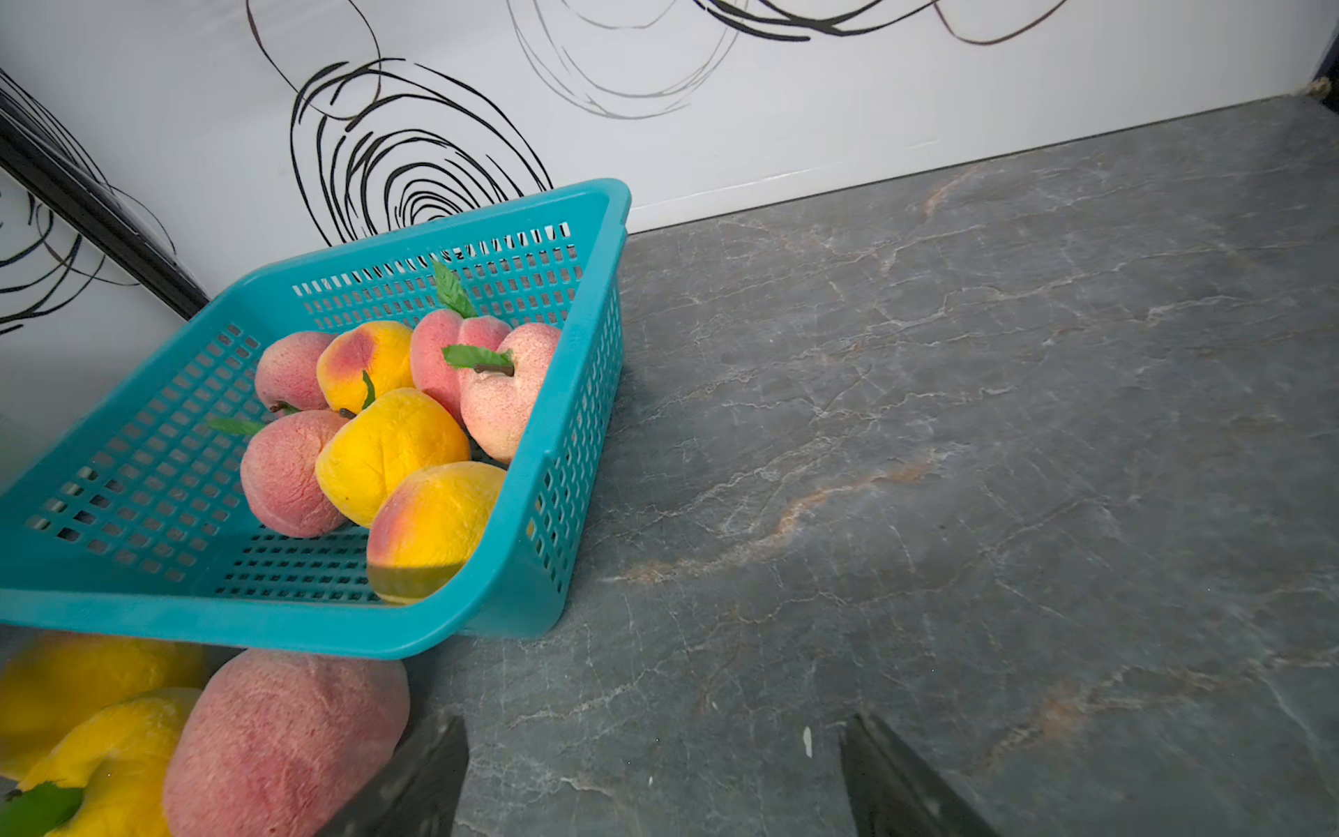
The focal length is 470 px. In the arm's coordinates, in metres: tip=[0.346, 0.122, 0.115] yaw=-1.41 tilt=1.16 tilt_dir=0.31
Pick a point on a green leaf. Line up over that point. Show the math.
Green leaf: pixel (453, 294)
Going straight down, the gripper lands at: (751, 746)
Error right in the picture ≈ -0.160 m
Error up in the picture ≈ 0.235 m
Picture right, in the arm's axes = (cos(yaw), sin(yaw)) = (cos(-1.41), sin(-1.41)) = (0.160, -0.987)
Picture up, in the arm's axes = (-sin(yaw), cos(yaw)) = (0.987, 0.160)
Move = error right · picture right + error up · picture up = -0.160 · (0.160, -0.987) + 0.235 · (0.987, 0.160) = (0.206, 0.196) m
Goal = tip + move = (0.346, 0.122) + (0.206, 0.196) = (0.552, 0.318) m
Distance to move = √(0.206² + 0.196²) = 0.284 m
Already lined up (within 0.02 m)? 0.284 ≥ 0.02, so no
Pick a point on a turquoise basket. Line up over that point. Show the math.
Turquoise basket: pixel (141, 550)
Going straight down, the gripper lands at: (751, 746)
Error right in the picture ≈ -0.378 m
Error up in the picture ≈ 0.104 m
Picture right, in the arm's axes = (cos(yaw), sin(yaw)) = (cos(-1.41), sin(-1.41)) = (0.160, -0.987)
Picture up, in the arm's axes = (-sin(yaw), cos(yaw)) = (0.987, 0.160)
Move = error right · picture right + error up · picture up = -0.378 · (0.160, -0.987) + 0.104 · (0.987, 0.160) = (0.042, 0.390) m
Goal = tip + move = (0.346, 0.122) + (0.042, 0.390) = (0.388, 0.512) m
Distance to move = √(0.042² + 0.390²) = 0.392 m
Already lined up (within 0.02 m)? 0.392 ≥ 0.02, so no
